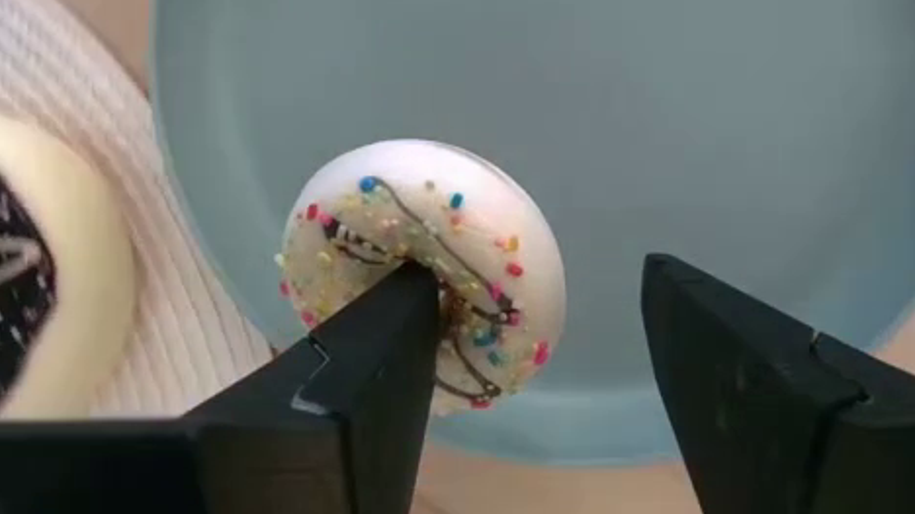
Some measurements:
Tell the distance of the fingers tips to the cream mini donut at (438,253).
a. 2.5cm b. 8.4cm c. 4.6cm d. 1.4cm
a
